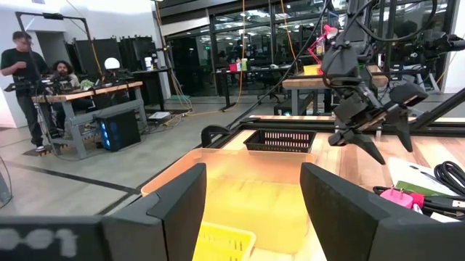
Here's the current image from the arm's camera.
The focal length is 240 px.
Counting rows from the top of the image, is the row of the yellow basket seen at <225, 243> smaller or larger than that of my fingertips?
Larger
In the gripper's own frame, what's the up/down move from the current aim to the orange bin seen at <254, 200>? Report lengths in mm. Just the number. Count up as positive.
-203
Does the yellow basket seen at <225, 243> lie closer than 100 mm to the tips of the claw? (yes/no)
No
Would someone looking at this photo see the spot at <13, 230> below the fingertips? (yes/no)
Yes
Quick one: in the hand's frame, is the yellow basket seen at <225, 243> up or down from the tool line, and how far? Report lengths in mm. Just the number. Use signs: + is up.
-166
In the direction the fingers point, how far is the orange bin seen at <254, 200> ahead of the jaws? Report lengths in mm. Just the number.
260
